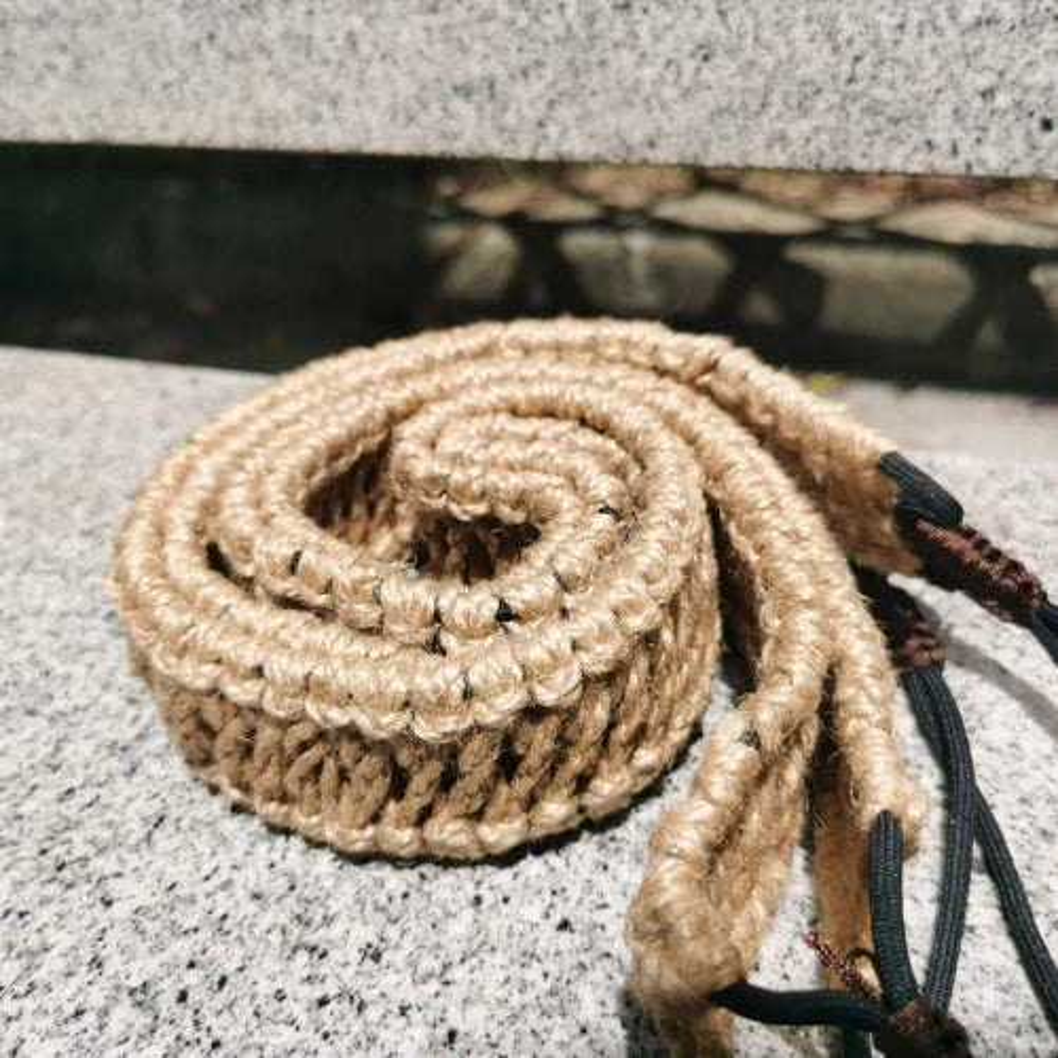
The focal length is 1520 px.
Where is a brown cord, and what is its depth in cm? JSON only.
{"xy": [978, 570], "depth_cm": 24.3}
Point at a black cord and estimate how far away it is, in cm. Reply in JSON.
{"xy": [959, 822], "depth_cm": 22.7}
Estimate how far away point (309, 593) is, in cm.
23.9
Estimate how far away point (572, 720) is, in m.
0.224
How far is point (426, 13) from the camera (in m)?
0.299
